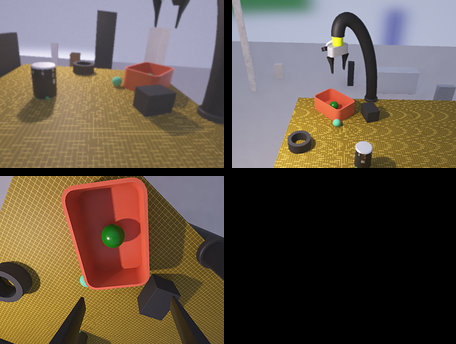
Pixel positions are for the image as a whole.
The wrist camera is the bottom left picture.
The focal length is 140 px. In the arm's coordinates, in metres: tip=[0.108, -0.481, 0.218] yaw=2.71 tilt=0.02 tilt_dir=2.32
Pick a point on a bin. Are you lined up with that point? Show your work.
Bin: pixel (102, 213)
Where the gripper would land: (124, 238)
Error right in the picture ≈ -0.052 m
Error up in the picture ≈ 0.053 m
Picture right, in the arm's axes = (cos(yaw), sin(yaw)) = (cos(2.71), sin(2.71)) = (-0.908, 0.418)
Picture up, in the arm's axes = (-sin(yaw), cos(yaw)) = (-0.418, -0.908)
Move = error right × picture right + error up × picture up = -0.052 × (-0.908, 0.418) + 0.053 × (-0.418, -0.908) = (0.025, -0.070) m
Target = tip + move = (0.108, -0.481) + (0.025, -0.070) = (0.133, -0.551) m
Length of the move = √(0.025² + (-0.070)²) = 0.074 m
Lined up (within 0.02 m)? 0.074 ≥ 0.02, so no
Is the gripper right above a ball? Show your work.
Ball: pixel (112, 235)
Where the gripper would land: (124, 238)
Error right in the picture ≈ -0.025 m
Error up in the picture ≈ 0.012 m
Picture right, in the arm's axes = (cos(yaw), sin(yaw)) = (cos(2.71), sin(2.71)) = (-0.908, 0.418)
Picture up, in the arm's axes = (-sin(yaw), cos(yaw)) = (-0.418, -0.908)
Move = error right × picture right + error up × picture up = -0.025 × (-0.908, 0.418) + 0.012 × (-0.418, -0.908) = (0.018, -0.021) m
Target = tip + move = (0.108, -0.481) + (0.018, -0.021) = (0.126, -0.502) m
Length of the move = √(0.018² + (-0.021)²) = 0.028 m
Lined up (within 0.02 m)? 0.028 ≥ 0.02, so no
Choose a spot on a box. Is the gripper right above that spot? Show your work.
Box: pixel (157, 297)
Where the gripper would land: (124, 238)
Error right in the picture ≈ 0.083 m
Error up in the picture ≈ -0.157 m
Picture right, in the arm's axes = (cos(yaw), sin(yaw)) = (cos(2.71), sin(2.71)) = (-0.908, 0.418)
Picture up, in the arm's axes = (-sin(yaw), cos(yaw)) = (-0.418, -0.908)
Move = error right × picture right + error up × picture up = 0.083 × (-0.908, 0.418) + (-0.157) × (-0.418, -0.908) = (-0.010, 0.177) m
Target = tip + move = (0.108, -0.481) + (-0.010, 0.177) = (0.098, -0.304) m
Length of the move = √((-0.010)² + 0.177²) = 0.177 m
Lined up (within 0.02 m)? 0.177 ≥ 0.02, so no
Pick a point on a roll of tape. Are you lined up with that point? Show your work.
Roll of tape: pixel (13, 275)
Where the gripper would land: (124, 238)
Error right in the picture ≈ -0.304 m
Error up in the picture ≈ -0.090 m
Picture right, in the arm's axes = (cos(yaw), sin(yaw)) = (cos(2.71), sin(2.71)) = (-0.908, 0.418)
Picture up, in the arm's axes = (-sin(yaw), cos(yaw)) = (-0.418, -0.908)
Move = error right × picture right + error up × picture up = -0.304 × (-0.908, 0.418) + (-0.090) × (-0.418, -0.908) = (0.314, -0.045) m
Target = tip + move = (0.108, -0.481) + (0.314, -0.045) = (0.422, -0.526) m
Length of the move = √(0.314² + (-0.045)²) = 0.317 m
Lined up (within 0.02 m)? 0.317 ≥ 0.02, so no
